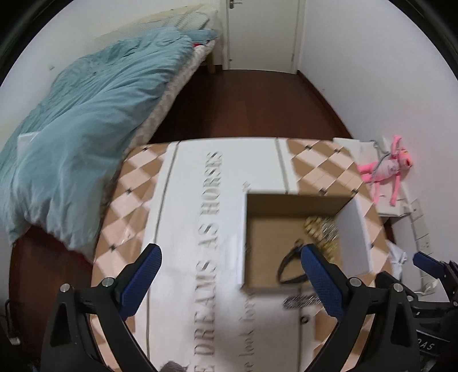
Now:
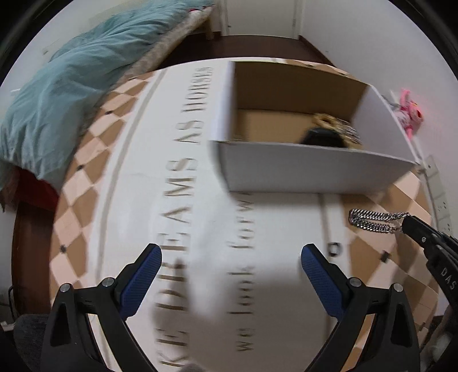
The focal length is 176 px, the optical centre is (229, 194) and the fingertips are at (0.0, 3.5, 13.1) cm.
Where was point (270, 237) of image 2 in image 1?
[264, 314]
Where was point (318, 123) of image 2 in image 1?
[307, 230]
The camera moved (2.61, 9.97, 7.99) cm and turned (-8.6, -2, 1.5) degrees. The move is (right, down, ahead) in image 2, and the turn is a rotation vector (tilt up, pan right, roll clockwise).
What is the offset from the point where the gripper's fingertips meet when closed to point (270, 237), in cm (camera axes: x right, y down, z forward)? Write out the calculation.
Same point in image 1: (264, 314)
Lens distortion: too large to triangulate
Depth by eye ~ 14.5 cm
Right of the camera ~ 3.5 cm
Down from the camera ~ 3.7 cm
Offset = (right, down, depth) - fingertips = (3.5, 3.7, 14.5) - (0.0, 3.5, 13.1) = (3.5, 0.2, 1.4) cm
Between the fingers? maybe
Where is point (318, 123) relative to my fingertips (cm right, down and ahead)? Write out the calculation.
Same point in image 1: (307, 230)
Lens distortion: too large to triangulate
Depth by eye ~ 18.7 cm
Right of the camera ~ 11.0 cm
Down from the camera ~ -8.8 cm
Offset = (right, down, depth) - fingertips = (11.0, -8.8, 18.7) - (0.0, 3.5, 13.1) = (11.0, -12.3, 5.6) cm
Between the fingers? no
